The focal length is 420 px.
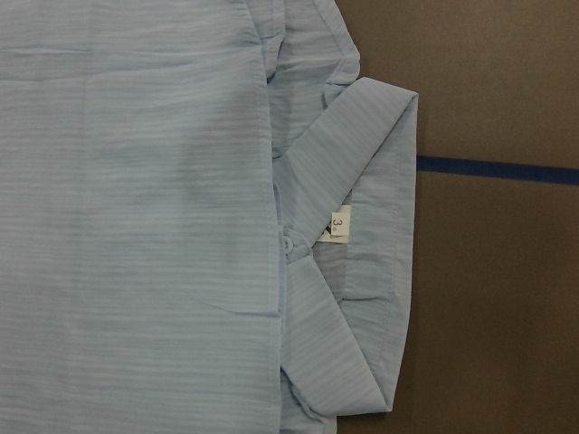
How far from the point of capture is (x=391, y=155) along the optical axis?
0.897 feet

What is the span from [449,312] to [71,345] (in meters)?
0.265

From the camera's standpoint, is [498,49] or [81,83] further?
[81,83]

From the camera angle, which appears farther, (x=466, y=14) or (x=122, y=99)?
(x=122, y=99)

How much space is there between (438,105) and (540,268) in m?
0.120

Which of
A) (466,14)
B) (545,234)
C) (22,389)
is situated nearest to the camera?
(545,234)

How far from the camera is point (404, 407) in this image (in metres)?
0.259

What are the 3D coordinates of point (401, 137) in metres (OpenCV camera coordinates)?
(0.072, -0.051, 0.273)

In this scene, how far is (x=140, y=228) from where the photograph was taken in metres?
0.301

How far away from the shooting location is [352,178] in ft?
0.896

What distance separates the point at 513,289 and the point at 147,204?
0.248 meters

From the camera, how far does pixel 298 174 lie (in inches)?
11.09

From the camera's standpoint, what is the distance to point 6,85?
336 mm

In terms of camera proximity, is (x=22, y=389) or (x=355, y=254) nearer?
(x=355, y=254)

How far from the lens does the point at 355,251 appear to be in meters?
0.271

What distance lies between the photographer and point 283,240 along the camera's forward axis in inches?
11.04

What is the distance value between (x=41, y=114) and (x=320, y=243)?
0.791ft

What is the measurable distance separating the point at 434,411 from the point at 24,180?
33.4 cm

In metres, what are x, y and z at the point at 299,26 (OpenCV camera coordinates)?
(0.007, -0.134, 0.295)

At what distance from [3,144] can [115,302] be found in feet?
0.519

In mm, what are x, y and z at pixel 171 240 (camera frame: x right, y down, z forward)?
(-84, 18, 295)

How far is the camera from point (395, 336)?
10.32 inches

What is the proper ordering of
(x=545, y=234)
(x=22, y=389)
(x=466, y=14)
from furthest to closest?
(x=22, y=389)
(x=466, y=14)
(x=545, y=234)
